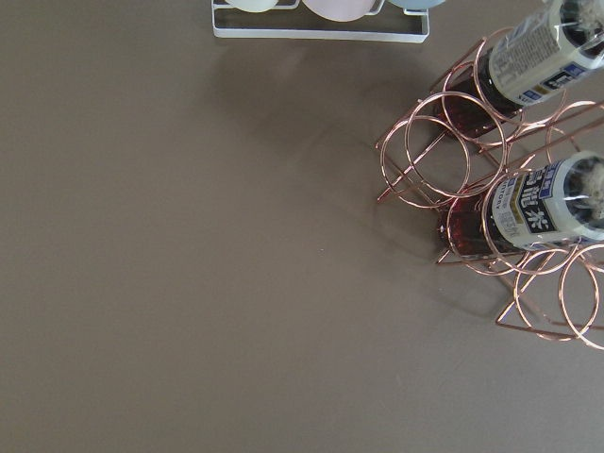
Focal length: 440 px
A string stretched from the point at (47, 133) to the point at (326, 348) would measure 0.330 meters.
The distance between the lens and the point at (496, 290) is 0.442 meters.
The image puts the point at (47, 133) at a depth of 0.409 meters.
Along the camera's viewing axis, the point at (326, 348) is 0.416 meters out.
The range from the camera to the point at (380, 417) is 0.414 meters.
